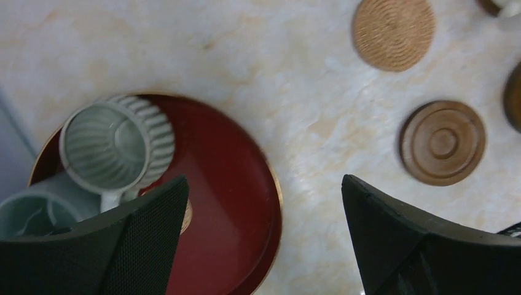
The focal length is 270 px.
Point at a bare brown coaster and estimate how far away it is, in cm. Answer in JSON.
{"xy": [442, 138], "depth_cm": 33.4}
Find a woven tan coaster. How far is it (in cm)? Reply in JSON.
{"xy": [395, 23], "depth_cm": 31.5}
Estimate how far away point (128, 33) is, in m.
0.309
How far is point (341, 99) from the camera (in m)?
0.330
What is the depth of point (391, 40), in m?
0.318
